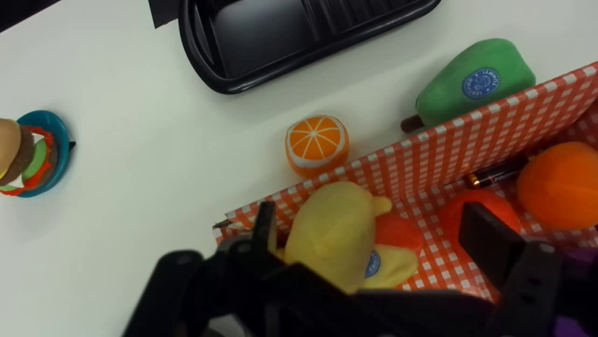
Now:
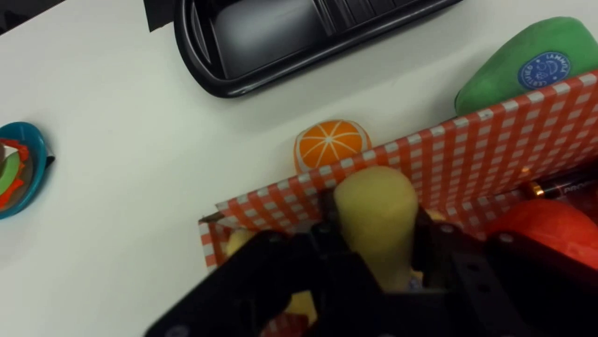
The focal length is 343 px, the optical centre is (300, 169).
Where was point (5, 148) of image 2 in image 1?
[33, 135]
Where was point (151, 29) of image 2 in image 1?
[156, 25]
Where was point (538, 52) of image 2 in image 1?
[477, 68]
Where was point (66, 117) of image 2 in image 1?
[82, 106]
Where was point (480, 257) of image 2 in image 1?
on the gripper
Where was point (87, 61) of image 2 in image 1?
[98, 54]
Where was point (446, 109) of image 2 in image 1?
[410, 108]
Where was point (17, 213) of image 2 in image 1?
[46, 191]
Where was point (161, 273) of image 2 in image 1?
[176, 240]
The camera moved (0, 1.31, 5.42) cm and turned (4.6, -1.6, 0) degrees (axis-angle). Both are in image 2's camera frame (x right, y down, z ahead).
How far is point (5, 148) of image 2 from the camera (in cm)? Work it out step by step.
Same point in image 1: (33, 135)
Lens distortion: small
Without the rotation = (33, 135) rotated by (-4.6, 1.6, 0) degrees = (49, 163)
Disparity in x = 49 − 5 = 44 px
Pixels from centre = 49 − 300 = -251 px
Depth = (focal length × move right − pixels from centre × move ahead) / disparity = (343 × 0 − (-251) × 5.42) / 44 = (0 − (-1360.42)) / 44 = 1360.42 / 44 = 30.9 cm
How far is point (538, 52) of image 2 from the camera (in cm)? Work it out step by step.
Same point in image 1: (477, 68)
Lens distortion: small
Without the rotation = (477, 68) rotated by (-4.6, 1.6, 0) degrees = (486, 96)
Disparity in x = 486 − 538 = -52 px
Pixels from centre = 486 − 300 = 186 px
Depth = (focal length × move right − pixels from centre × move ahead) / disparity = (343 × 0 − 186 × 5.42) / (-52) = (0 − 1008.12) / (-52) = -1008.12 / (-52) = 19.4 cm
